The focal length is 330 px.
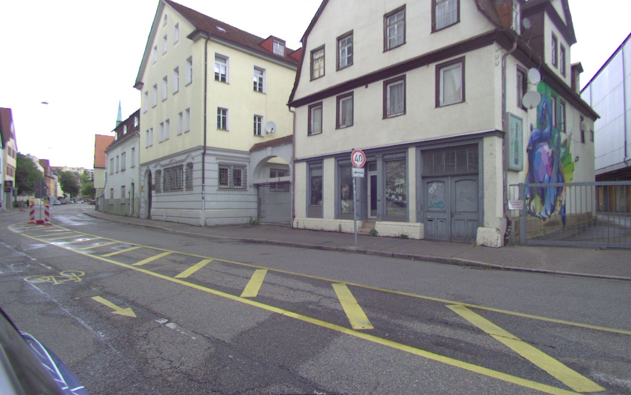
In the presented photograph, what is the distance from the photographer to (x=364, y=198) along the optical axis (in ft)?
48.2

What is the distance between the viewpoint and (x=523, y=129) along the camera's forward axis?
1160cm

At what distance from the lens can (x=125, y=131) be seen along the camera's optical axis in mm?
33883

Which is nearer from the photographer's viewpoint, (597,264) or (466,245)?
(597,264)

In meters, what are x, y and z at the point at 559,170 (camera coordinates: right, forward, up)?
(11.51, 15.14, 1.16)

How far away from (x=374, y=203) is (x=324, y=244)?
4.14 m

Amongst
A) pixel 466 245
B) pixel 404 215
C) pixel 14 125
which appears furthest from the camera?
pixel 14 125

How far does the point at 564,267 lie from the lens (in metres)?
7.63

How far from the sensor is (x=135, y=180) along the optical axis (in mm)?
28717

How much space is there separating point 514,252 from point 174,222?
19173 millimetres

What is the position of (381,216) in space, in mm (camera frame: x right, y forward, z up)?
(2956, 13638, -828)

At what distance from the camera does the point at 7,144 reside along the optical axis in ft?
149

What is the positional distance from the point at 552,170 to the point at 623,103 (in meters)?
27.1

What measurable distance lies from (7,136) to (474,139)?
58957 millimetres

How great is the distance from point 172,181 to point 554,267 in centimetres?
2131

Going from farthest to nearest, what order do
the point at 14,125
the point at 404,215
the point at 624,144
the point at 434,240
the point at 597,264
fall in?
the point at 14,125
the point at 624,144
the point at 404,215
the point at 434,240
the point at 597,264

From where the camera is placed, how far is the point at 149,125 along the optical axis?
25664 mm

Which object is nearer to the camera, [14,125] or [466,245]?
[466,245]

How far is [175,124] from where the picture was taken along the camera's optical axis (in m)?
21.5

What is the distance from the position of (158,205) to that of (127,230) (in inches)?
235

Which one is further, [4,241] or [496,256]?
[4,241]

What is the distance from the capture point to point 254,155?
68.2 ft

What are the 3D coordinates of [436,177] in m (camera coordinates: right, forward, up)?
(4.69, 12.17, 0.67)
